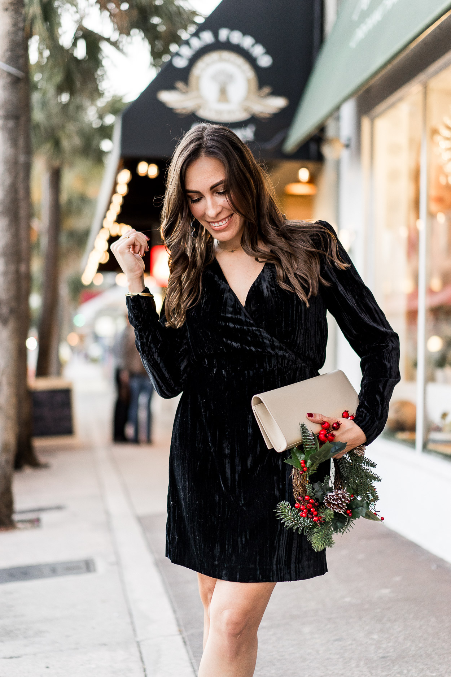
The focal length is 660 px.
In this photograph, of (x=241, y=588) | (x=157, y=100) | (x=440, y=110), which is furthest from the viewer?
(x=157, y=100)

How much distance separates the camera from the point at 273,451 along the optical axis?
6.03 feet

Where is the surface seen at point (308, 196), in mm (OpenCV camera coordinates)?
(1018, -1748, 8062)

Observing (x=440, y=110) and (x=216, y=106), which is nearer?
(x=440, y=110)

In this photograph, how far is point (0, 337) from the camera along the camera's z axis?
5.21 m

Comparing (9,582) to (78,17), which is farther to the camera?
(78,17)

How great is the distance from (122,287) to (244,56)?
2112cm

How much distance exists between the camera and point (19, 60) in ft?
17.5

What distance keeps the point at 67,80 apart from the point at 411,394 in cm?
585

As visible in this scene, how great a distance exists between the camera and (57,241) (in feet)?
41.1

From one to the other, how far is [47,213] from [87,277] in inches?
309

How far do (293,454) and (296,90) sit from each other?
16.8ft

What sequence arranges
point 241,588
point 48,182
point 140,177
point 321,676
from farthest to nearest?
point 48,182 → point 140,177 → point 321,676 → point 241,588

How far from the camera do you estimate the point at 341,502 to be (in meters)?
1.73

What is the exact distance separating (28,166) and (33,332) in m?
55.1

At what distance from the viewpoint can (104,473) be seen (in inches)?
290

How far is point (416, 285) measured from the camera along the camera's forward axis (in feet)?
18.0

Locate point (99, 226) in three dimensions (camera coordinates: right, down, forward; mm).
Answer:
(-2234, -1988, 11617)

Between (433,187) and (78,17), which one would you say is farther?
(78,17)

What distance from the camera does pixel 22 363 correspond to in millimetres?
7355

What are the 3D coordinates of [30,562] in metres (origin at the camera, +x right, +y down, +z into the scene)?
(-1.28, 1.47, 4.30)

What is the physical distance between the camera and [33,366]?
111 feet

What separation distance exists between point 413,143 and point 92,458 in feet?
17.8
